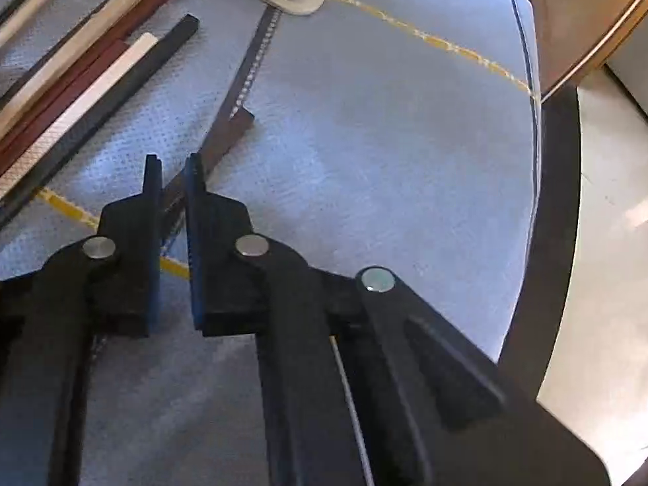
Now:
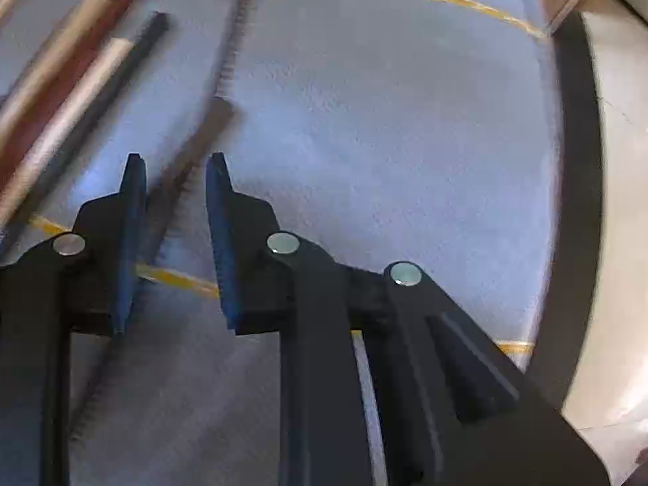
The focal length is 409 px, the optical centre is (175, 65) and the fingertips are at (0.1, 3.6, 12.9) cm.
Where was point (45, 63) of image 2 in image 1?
[73, 44]
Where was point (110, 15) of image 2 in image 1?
[142, 11]
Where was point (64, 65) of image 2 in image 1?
[91, 50]
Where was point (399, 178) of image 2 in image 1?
[395, 207]
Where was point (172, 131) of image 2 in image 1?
[190, 132]
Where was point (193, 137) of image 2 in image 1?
[210, 142]
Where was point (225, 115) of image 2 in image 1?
[244, 126]
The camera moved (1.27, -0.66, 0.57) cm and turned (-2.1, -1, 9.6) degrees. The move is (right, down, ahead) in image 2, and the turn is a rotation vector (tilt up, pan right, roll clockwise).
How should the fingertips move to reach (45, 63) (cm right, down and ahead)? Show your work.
In image 1: (73, 44)
Lens distortion: too large to triangulate
Estimated depth: about 16.6 cm
Right of the camera: about -5.5 cm
Down from the camera: about -0.1 cm
From the fingertips = (right, down, depth) - fingertips = (-5.5, -0.1, 16.6) - (0.1, 3.6, 12.9) = (-5.6, -3.7, 3.7) cm
Would the fingertips close on that exact spot? no
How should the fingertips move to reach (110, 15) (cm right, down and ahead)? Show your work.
In image 1: (142, 11)
Lens distortion: small
With the camera's turn undone = (142, 11) rotated by (2.1, 1, -9.6) degrees = (139, 2)
Parallax in x = 139 - 110 = 29 px
Pixels from centre = 139 - 175 = -36 px
Depth = (focal length * move right - pixels from centre * move ahead) / parallax = (409 * 1.27 - (-36) * 0.57) / 29 = (519.43 - (-20.52)) / 29 = 539.95 / 29 = 18.6 cm
Right of the camera = (x - centre x) * depth / focal length = (110 - 175) * 18.6 / 409 = -3.0 cm
Down from the camera = (y - centre y) * depth / focal length = (15 - 65) * 18.6 / 409 = -2.3 cm
From the fingertips = (right, down, depth) - fingertips = (-3.0, -2.3, 18.6) - (0.1, 3.6, 12.9) = (-3.1, -5.9, 5.7) cm
Would the fingertips close on that exact spot? no
